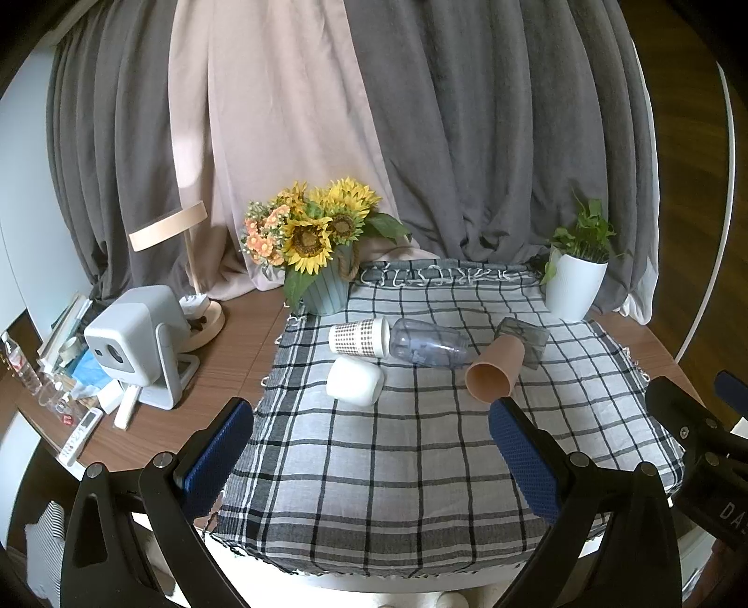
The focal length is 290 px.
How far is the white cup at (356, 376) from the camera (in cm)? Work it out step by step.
Real span ≈ 6.1 cm
Edge pixels: (348, 402), (362, 360)
Apparent span = √((362 - 348)² + (402 - 360)²) = 44 px
Depth = focal length × real span / apparent span = 290 × 6.1 / 44 = 40.2 cm
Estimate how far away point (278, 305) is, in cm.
66.9
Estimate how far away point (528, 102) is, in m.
0.39
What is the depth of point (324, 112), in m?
0.47
